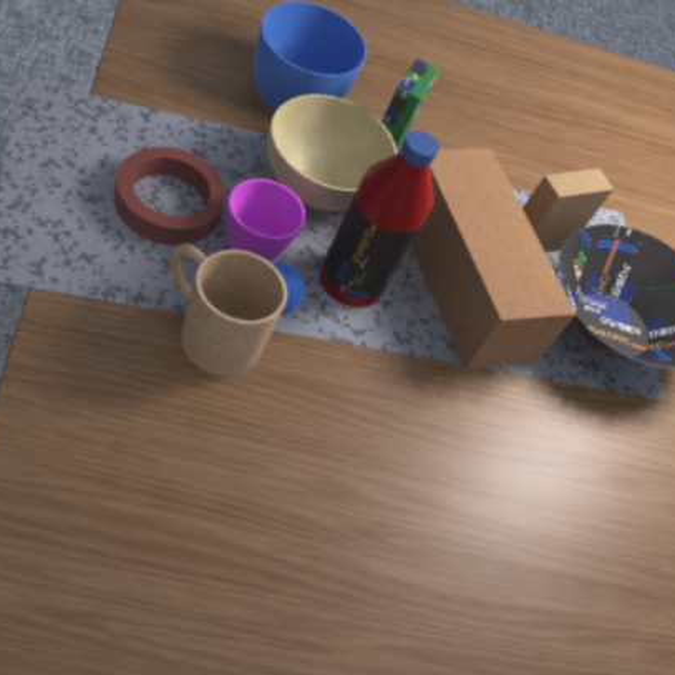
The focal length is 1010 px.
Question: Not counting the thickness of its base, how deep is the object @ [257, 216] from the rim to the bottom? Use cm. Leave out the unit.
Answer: 5.1

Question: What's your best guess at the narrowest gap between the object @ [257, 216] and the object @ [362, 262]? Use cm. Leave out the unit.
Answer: 3.2

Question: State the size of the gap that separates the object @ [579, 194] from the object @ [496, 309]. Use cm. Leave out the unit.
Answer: 3.3

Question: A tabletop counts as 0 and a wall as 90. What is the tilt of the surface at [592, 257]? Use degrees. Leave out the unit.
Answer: 48

